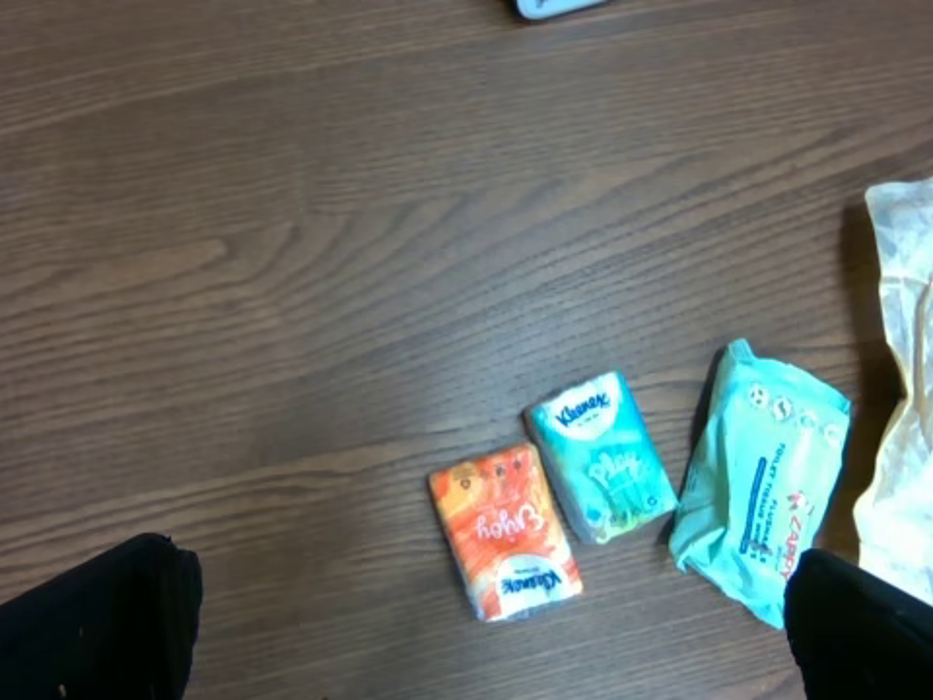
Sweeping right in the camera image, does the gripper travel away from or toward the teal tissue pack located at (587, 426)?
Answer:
Toward
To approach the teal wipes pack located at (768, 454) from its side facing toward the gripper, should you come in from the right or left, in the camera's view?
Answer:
Left
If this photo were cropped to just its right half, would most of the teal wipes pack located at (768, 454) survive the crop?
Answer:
Yes
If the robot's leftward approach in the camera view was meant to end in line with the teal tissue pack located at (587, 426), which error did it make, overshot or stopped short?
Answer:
Overshot
